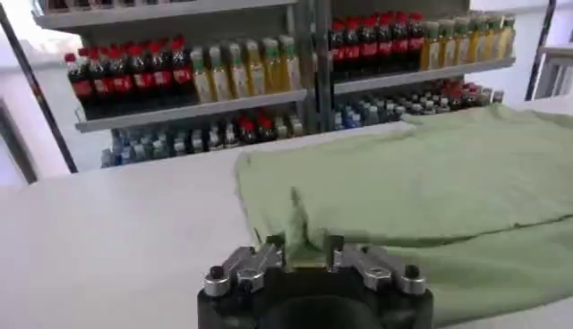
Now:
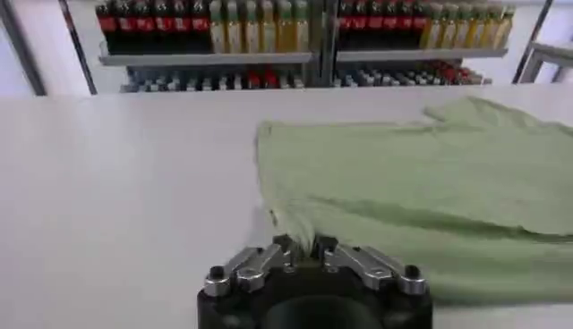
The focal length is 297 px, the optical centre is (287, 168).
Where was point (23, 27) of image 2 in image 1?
[3, 102]
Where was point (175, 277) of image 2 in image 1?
out of view
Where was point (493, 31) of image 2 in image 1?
[495, 41]
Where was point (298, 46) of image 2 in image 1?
[290, 84]
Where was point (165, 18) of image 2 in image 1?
[143, 74]
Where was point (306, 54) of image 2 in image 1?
[300, 92]
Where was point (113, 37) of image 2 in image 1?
[90, 102]
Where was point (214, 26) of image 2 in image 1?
[197, 75]
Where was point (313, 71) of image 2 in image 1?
[310, 108]
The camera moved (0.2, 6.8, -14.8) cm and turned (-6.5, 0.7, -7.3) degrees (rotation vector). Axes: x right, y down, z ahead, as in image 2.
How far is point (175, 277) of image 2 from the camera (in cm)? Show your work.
Same point in image 1: out of view, so can't triangulate
Depth by eye ≈ 25.3 cm
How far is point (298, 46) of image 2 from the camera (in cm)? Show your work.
Same point in image 1: (290, 84)
Lens distortion: small
Corrected for the turn = (290, 84) rotated by (6.5, -0.7, 7.3) degrees = (300, 47)
Parallax in x = 300 - 298 = 2 px, too small to triangulate
Depth by eye ≈ 130.8 cm
